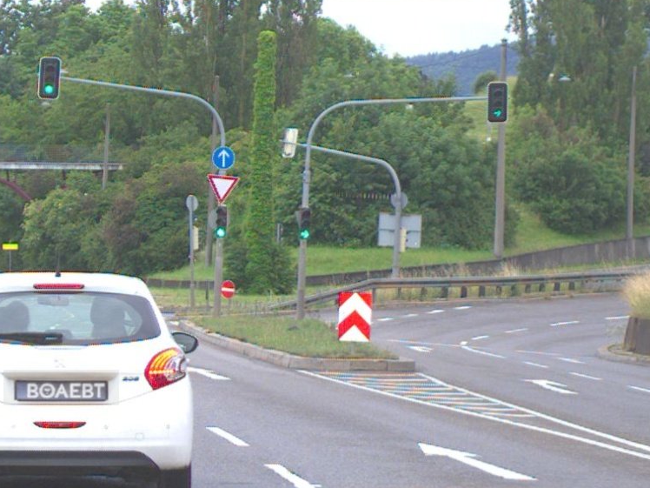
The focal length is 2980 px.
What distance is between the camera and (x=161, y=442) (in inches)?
685

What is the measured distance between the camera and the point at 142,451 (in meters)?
17.3

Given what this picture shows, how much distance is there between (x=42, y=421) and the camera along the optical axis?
1733 centimetres

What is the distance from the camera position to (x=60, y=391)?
57.0 feet

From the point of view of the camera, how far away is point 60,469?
56.7 feet

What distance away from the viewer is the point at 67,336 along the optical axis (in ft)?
57.3

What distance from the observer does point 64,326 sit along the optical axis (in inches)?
686

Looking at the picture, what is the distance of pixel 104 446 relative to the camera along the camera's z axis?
17346 millimetres
